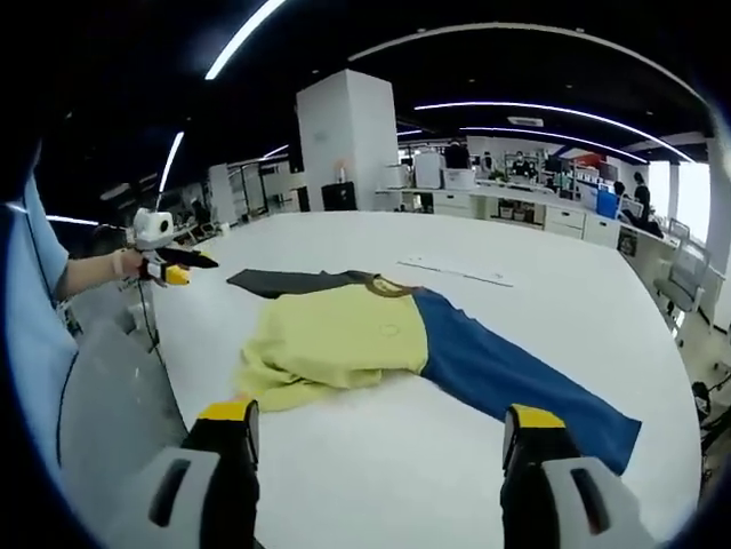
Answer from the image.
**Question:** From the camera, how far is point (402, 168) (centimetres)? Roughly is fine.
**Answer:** 252

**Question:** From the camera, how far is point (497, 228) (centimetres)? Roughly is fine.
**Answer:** 81

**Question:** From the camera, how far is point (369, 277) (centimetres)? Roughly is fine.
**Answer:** 52

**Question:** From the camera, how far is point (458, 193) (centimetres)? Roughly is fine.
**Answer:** 210

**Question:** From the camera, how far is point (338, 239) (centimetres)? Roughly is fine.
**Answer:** 85

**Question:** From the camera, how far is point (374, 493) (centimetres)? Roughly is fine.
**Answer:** 16

